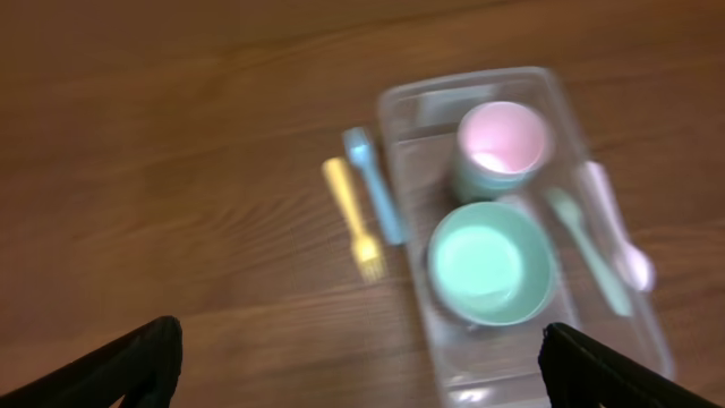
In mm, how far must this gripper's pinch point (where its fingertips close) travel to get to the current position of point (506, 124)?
310

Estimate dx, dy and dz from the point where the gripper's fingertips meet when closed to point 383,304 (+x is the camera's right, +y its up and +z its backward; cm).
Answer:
(2.3, -7.7, -31.6)

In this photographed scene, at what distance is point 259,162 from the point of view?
48.1 cm

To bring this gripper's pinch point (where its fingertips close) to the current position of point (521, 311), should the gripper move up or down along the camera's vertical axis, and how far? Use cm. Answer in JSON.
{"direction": "down", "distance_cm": 7.0}

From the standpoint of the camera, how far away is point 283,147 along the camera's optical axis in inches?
19.18

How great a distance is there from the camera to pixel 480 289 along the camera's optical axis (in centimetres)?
39.6

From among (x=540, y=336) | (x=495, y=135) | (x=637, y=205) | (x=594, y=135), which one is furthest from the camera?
(x=594, y=135)

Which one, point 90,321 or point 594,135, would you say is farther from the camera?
point 594,135

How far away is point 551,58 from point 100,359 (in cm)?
60.2

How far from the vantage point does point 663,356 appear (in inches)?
14.95

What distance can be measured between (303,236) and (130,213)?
8.84 inches

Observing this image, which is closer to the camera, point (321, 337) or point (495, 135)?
point (495, 135)

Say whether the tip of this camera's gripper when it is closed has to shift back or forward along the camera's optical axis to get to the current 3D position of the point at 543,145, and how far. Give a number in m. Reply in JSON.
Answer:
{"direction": "forward", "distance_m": 0.244}

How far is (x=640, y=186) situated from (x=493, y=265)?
22.3cm

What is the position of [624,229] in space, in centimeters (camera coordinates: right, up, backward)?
(30.8, -2.9, -43.0)

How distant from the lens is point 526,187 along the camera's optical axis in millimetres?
453

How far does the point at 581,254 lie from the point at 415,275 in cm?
19.4

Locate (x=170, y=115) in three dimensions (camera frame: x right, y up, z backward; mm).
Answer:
(-271, 126, -513)

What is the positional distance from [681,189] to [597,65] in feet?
0.658

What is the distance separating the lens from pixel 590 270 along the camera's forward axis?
414 mm

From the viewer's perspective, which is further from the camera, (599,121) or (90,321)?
(599,121)

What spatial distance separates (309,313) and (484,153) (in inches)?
9.88

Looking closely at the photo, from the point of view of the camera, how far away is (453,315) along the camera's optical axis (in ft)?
1.326

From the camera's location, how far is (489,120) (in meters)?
0.350

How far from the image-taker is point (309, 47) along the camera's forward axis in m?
0.546

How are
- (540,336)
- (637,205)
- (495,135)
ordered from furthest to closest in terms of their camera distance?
(637,205)
(540,336)
(495,135)

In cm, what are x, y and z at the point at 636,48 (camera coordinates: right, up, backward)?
(39.1, 22.5, -52.2)
